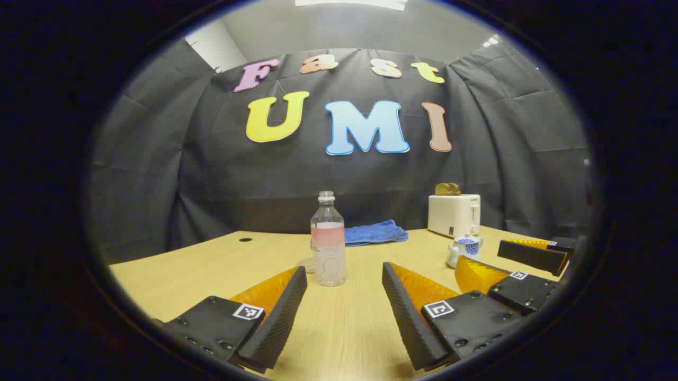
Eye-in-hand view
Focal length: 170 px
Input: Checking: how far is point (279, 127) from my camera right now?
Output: 735 mm
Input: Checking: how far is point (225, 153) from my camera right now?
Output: 727 mm
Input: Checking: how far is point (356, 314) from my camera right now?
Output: 204 mm
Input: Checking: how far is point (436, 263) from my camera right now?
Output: 339 mm
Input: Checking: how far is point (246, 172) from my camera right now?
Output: 731 mm
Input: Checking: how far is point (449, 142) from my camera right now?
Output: 730 mm
